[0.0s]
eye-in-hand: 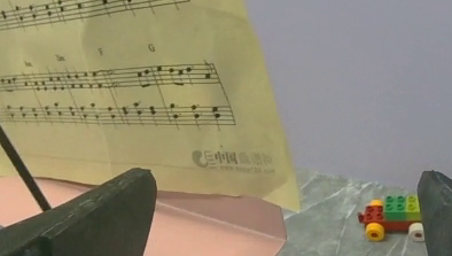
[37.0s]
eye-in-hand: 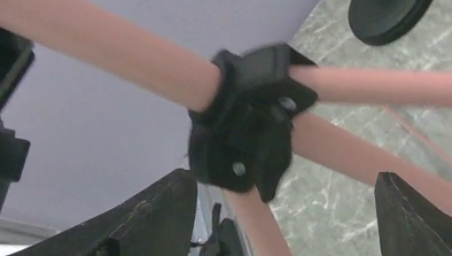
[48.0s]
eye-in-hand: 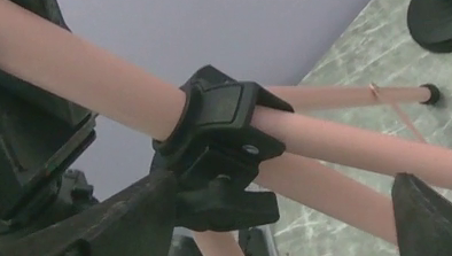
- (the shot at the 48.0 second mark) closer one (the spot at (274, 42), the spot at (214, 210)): The spot at (214, 210).
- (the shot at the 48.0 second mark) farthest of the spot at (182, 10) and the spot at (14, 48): The spot at (182, 10).
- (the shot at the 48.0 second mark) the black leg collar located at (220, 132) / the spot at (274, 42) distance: 52 cm.
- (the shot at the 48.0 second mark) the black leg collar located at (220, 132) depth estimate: 16 cm.
